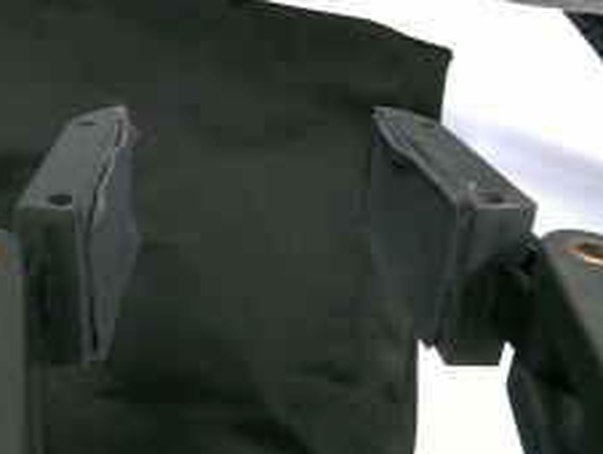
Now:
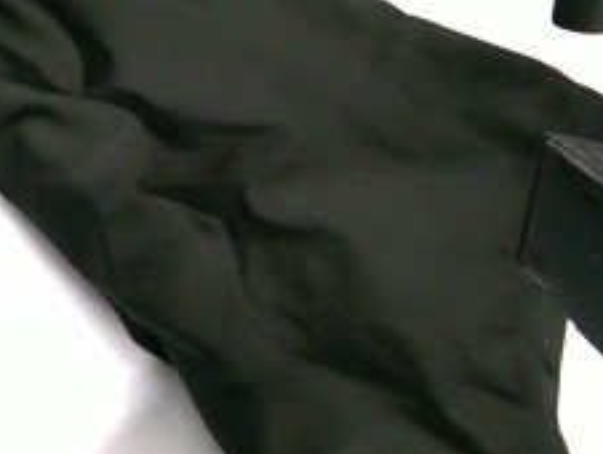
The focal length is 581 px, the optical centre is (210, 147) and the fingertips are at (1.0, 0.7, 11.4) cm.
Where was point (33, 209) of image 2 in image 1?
out of view
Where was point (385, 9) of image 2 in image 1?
out of view
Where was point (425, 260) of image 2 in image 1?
[265, 251]
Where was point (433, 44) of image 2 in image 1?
[270, 23]
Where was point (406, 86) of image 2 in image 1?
[249, 72]
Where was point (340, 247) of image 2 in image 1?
[169, 259]
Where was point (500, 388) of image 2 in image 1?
[332, 371]
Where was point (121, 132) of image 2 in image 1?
out of view
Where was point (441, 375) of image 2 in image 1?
[269, 369]
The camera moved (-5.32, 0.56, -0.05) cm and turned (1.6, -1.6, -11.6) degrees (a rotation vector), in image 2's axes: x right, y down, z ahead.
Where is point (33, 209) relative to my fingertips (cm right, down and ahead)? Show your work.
Same point in image 1: out of view, so can't triangulate
Depth by eye ≈ 15.4 cm
Right of the camera = (x − centre x) × depth ÷ focal length = (33 − 210) × 15.4 ÷ 581 = -4.7 cm
Down from the camera = (y − centre y) × depth ÷ focal length = (209 − 147) × 15.4 ÷ 581 = 1.6 cm
Offset = (right, down, depth) − fingertips = (-4.7, 1.6, 15.4) − (1.0, 0.7, 11.4) = (-5.7, 0.9, 4.0) cm
Would the fingertips close on that exact spot? no
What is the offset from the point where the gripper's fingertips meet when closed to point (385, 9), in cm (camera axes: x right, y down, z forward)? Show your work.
Same point in image 1: out of view, so can't triangulate
Depth by eye ≈ 25.5 cm
Right of the camera = (x − centre x) × depth ÷ focal length = (385 − 210) × 25.5 ÷ 581 = 7.7 cm
Down from the camera = (y − centre y) × depth ÷ focal length = (9 − 147) × 25.5 ÷ 581 = -6.1 cm
Offset = (right, down, depth) − fingertips = (7.7, -6.1, 25.5) − (1.0, 0.7, 11.4) = (6.7, -6.8, 14.1) cm
Would the fingertips close on that exact spot? no
